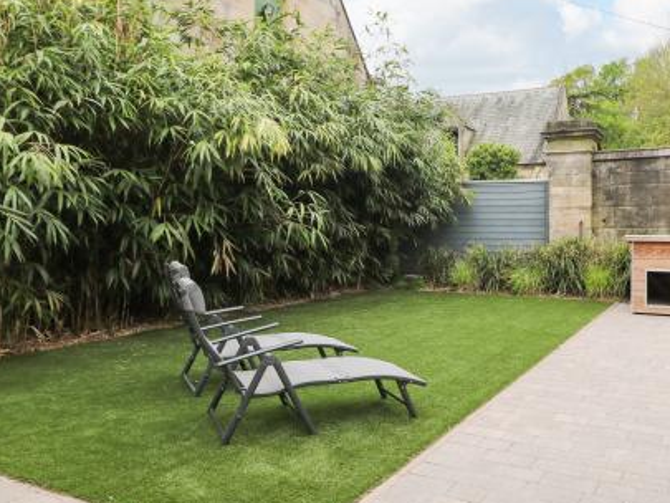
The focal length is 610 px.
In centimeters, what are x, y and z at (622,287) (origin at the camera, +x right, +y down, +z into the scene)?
(396, 49, 816)

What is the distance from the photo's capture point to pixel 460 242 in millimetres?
10017

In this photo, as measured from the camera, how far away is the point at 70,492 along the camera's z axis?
2.70 metres

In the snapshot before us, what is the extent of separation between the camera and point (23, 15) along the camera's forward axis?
468 centimetres

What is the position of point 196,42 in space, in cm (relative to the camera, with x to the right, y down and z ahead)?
(-164, -251, 737)

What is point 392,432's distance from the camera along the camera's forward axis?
130 inches

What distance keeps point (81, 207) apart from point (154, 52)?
5.40 feet

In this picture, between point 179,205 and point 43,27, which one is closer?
point 43,27

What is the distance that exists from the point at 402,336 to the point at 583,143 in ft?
15.5

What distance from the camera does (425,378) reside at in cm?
441

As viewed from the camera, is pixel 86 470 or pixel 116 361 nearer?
pixel 86 470

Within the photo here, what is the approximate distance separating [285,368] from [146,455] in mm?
803

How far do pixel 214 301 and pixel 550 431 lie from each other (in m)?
4.27

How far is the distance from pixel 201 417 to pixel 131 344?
2.43 m

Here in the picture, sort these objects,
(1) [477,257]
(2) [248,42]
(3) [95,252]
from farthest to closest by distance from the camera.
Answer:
(1) [477,257]
(2) [248,42]
(3) [95,252]

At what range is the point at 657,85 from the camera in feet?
67.4

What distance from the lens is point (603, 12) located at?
1598cm

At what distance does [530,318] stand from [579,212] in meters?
2.68

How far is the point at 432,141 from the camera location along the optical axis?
31.1ft

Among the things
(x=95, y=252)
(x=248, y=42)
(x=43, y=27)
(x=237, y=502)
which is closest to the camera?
(x=237, y=502)

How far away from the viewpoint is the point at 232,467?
2867 mm

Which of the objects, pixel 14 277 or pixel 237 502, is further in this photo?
pixel 14 277

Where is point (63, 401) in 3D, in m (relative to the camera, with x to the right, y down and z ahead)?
(-1.71, 0.94, 4.04)
